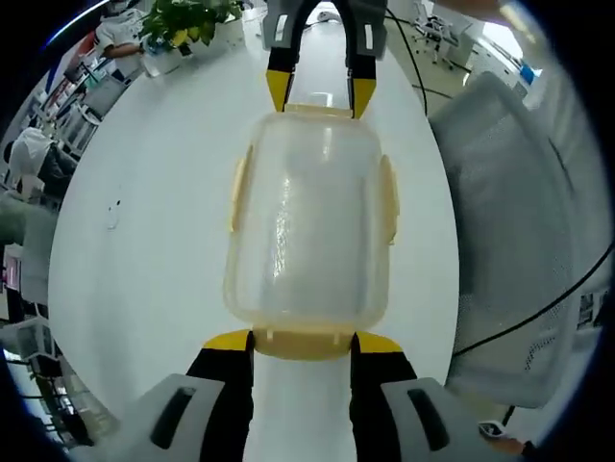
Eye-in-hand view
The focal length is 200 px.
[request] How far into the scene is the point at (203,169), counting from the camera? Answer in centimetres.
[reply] 27.3 centimetres.
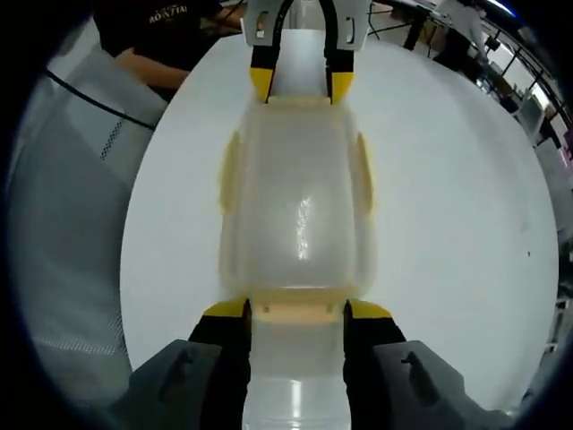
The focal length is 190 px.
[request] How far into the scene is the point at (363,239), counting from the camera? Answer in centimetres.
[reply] 13.3 centimetres.
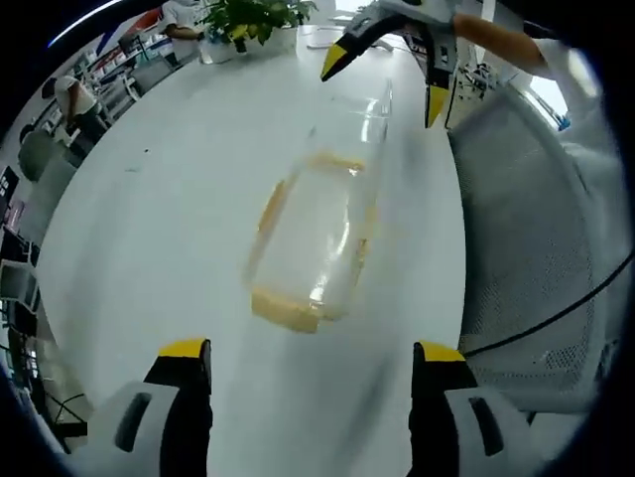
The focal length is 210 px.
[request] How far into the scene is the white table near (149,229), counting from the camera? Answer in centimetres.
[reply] 23.2 centimetres.
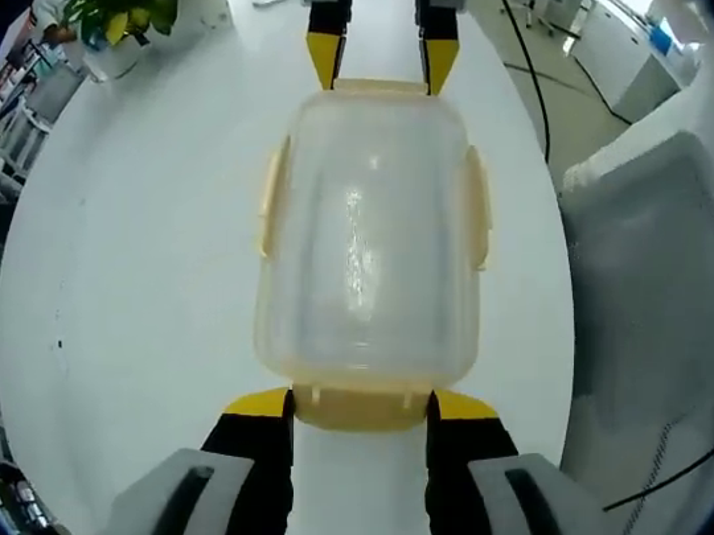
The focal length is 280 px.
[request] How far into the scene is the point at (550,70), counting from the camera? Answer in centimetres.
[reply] 127.2 centimetres.
